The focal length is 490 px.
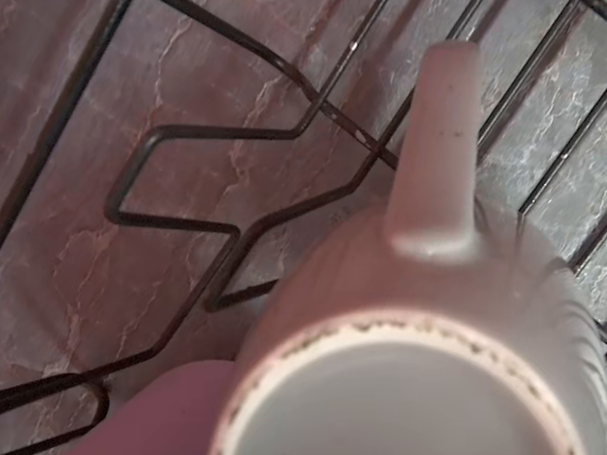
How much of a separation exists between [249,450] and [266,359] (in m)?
0.01

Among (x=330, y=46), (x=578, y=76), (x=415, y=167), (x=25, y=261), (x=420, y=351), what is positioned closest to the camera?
(x=420, y=351)

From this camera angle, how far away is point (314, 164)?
0.648ft

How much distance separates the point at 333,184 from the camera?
0.641 ft

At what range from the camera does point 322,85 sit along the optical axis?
19.4cm

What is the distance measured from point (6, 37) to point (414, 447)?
0.24m

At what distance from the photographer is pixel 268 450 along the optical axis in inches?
2.70

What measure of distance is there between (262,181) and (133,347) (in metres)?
0.09

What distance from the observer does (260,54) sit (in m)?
0.20

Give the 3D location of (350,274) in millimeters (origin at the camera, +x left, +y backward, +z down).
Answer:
(-7, -71, 6)

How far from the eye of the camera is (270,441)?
6.8 centimetres

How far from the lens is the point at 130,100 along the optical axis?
221 mm

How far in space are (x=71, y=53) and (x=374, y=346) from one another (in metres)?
0.21

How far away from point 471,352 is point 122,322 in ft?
0.65

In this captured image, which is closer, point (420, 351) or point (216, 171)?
point (420, 351)

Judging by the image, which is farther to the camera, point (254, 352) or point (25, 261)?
point (25, 261)

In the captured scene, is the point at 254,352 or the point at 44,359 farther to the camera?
the point at 44,359

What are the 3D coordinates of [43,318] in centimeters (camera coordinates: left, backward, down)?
(10.4, -24.5, 3.7)

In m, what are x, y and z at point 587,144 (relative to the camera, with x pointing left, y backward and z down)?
(-0.103, -0.161, -0.029)

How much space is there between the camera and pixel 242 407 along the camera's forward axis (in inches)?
2.69

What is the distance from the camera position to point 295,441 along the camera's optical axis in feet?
0.22

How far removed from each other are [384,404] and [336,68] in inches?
5.91

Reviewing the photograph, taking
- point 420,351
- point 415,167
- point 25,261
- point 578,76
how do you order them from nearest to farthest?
point 420,351
point 415,167
point 578,76
point 25,261
